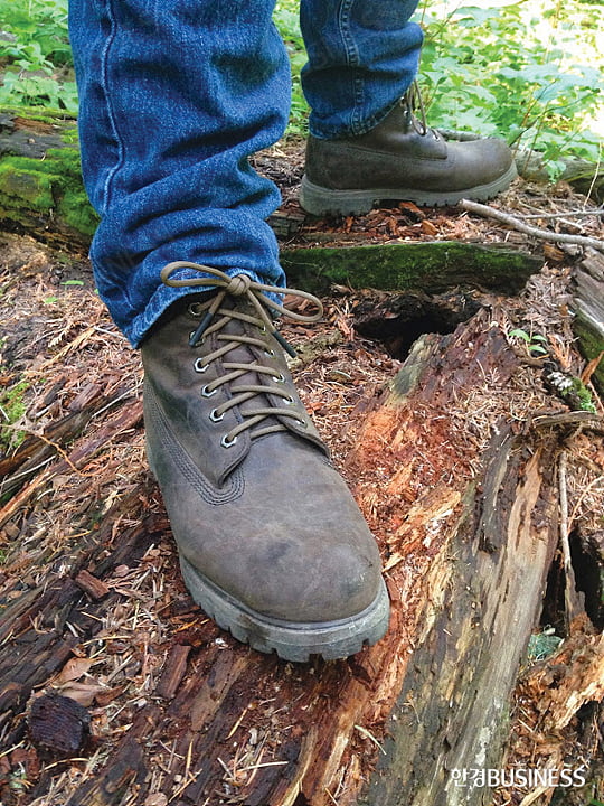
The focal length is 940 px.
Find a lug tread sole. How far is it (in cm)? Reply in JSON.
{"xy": [290, 630], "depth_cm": 64.3}
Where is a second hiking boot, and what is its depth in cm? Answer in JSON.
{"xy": [400, 166], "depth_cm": 106.5}
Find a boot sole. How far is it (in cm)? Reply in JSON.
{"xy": [376, 196], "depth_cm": 108.8}
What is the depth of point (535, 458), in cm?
85.1
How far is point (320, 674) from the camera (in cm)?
65.9
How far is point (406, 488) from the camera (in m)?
0.777
